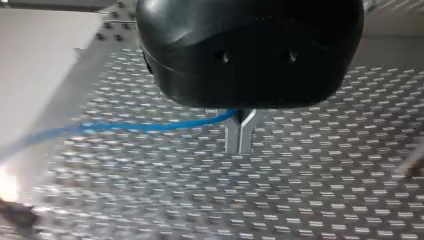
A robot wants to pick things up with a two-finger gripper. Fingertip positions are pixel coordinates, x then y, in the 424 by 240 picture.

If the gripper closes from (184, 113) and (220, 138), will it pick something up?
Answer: No

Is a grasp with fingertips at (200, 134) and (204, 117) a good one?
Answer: Yes

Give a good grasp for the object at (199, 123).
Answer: [[199, 110], [199, 142]]

